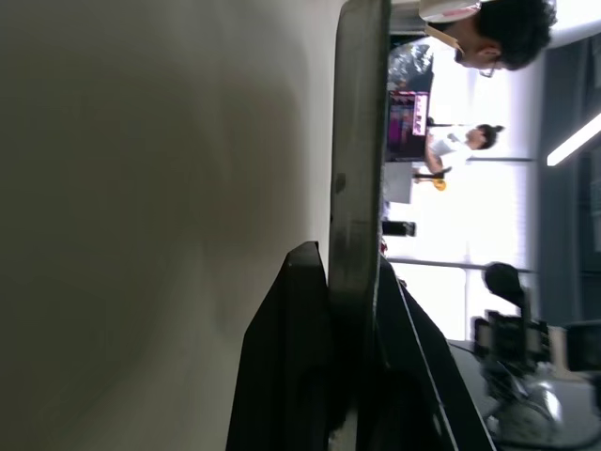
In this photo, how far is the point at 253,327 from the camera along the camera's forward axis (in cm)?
6.7

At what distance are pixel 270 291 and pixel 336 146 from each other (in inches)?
1.23

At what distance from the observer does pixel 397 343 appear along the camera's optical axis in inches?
2.38

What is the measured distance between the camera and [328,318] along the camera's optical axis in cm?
6.4

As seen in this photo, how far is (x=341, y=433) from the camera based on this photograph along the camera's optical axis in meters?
0.064

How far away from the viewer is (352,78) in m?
0.060

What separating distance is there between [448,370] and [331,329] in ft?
0.070

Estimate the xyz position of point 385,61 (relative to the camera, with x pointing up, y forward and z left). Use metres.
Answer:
(0.027, 0.060, -0.014)

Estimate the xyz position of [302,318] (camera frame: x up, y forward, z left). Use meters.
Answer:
(-0.016, 0.064, 0.000)

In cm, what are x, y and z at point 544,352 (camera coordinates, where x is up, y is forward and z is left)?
(-10.2, 29.5, -19.7)

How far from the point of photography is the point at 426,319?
0.072 metres

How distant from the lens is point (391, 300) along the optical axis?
0.068 meters

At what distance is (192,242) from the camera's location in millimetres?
89

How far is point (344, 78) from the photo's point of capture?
0.200ft
